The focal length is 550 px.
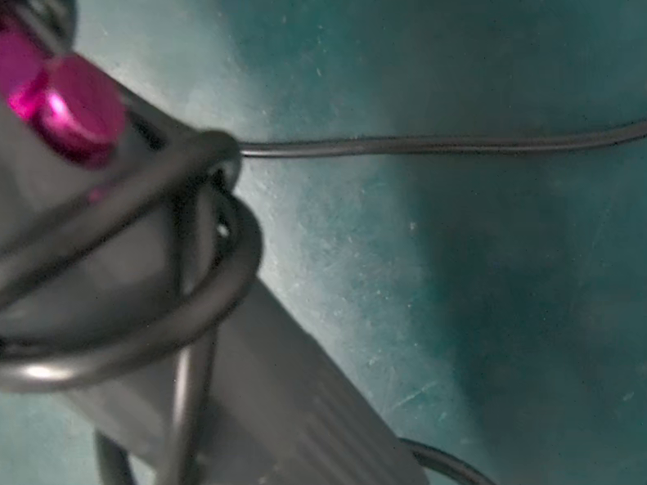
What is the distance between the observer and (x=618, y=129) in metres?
0.164

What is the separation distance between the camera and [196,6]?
0.187 metres

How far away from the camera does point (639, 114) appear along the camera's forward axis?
0.166 m

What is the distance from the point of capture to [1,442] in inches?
8.26

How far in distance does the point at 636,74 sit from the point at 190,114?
13.6 centimetres

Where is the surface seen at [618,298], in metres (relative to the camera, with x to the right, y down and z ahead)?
(0.087, 0.016, 0.168)

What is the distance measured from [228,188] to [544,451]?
142 millimetres

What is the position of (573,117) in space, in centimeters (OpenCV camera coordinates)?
(7.3, -3.3, 16.8)

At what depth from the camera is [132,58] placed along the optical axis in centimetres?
19.2

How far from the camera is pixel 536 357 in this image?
17.3 cm

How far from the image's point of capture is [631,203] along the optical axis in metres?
0.167

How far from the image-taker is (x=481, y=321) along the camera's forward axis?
17.5cm

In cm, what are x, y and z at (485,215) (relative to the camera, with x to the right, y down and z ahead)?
(4.9, -0.7, 17.4)

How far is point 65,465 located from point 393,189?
159 mm

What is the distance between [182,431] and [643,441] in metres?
0.153

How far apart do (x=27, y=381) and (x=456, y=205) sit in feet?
0.450

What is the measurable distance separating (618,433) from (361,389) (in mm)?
78

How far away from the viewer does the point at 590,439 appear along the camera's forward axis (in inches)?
6.75
